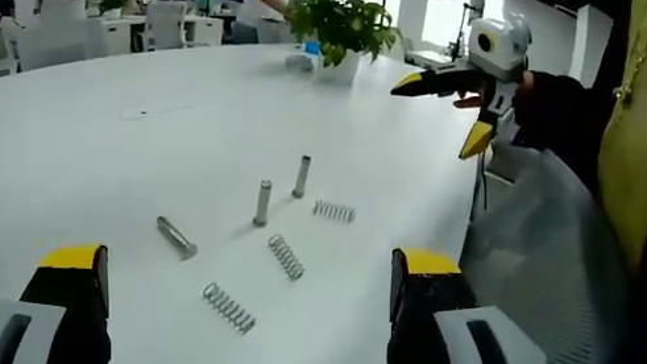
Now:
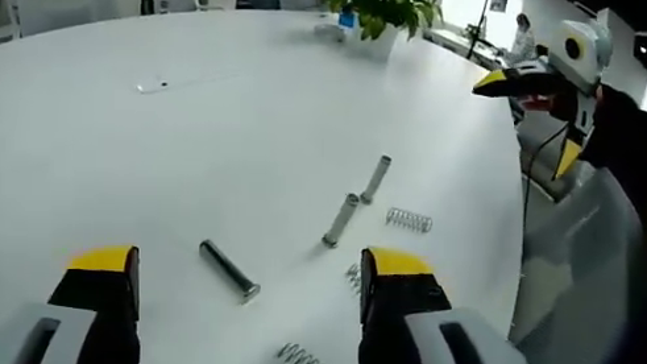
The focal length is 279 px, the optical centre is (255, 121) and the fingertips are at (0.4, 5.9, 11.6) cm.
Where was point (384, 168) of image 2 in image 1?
[306, 166]
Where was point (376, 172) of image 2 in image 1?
[300, 169]
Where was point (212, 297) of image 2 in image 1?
[162, 257]
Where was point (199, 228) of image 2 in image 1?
[158, 211]
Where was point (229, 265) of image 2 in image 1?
[176, 233]
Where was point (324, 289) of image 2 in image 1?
[250, 255]
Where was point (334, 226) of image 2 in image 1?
[258, 210]
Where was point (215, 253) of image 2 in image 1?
[167, 225]
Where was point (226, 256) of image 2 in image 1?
[175, 227]
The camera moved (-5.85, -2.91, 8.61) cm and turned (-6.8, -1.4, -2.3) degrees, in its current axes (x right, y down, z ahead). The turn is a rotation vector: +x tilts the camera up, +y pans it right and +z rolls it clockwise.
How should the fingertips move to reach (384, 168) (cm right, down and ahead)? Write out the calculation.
Same point in image 1: (306, 166)
Lens distortion: too large to triangulate
Estimated depth ≈ 25.1 cm
Right of the camera ≈ 12.6 cm
Down from the camera ≈ 4.5 cm
From the fingertips = (right, down, depth) − fingertips = (12.6, 4.5, 25.1) − (0.4, 5.9, 11.6) = (12.2, -1.4, 13.5) cm
Would closing now pinch that exact spot? no
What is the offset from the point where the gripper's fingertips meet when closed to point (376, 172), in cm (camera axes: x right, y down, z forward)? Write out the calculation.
Same point in image 1: (300, 169)
Lens distortion: too large to triangulate
Estimated depth ≈ 25.8 cm
Right of the camera ≈ 12.1 cm
Down from the camera ≈ 5.0 cm
From the fingertips = (right, down, depth) − fingertips = (12.1, 5.0, 25.8) − (0.4, 5.9, 11.6) = (11.7, -0.9, 14.2) cm
Would closing now pinch that exact spot? no
